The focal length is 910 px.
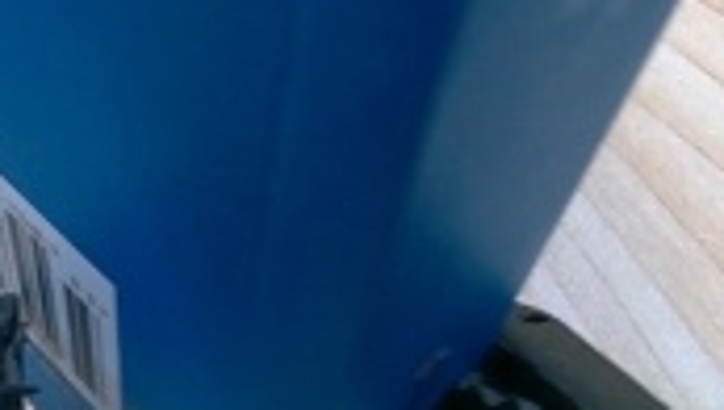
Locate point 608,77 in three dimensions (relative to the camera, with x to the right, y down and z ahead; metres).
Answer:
(0.014, -0.007, 0.059)

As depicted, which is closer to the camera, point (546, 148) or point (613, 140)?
point (546, 148)

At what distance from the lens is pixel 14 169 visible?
73 millimetres

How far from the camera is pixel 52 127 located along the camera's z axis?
0.065 meters

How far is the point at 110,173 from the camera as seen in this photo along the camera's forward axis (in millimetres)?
63

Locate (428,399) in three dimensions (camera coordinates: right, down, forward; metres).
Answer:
(0.005, 0.016, 0.077)

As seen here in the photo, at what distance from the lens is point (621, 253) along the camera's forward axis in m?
0.153

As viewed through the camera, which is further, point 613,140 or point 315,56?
point 613,140

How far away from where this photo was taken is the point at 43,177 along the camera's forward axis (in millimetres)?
70

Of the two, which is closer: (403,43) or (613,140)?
(403,43)

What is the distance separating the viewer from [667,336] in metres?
0.143

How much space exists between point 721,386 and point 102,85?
0.109m

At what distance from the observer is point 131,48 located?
0.055m

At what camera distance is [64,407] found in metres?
0.094

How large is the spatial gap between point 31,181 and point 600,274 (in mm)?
100

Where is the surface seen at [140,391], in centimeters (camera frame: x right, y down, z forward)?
(-1.9, 1.6, 7.6)

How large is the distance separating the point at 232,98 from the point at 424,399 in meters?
0.035

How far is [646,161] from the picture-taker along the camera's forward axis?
0.167 metres

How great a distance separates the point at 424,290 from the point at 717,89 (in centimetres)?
13.8

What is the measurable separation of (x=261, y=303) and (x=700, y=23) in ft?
0.519
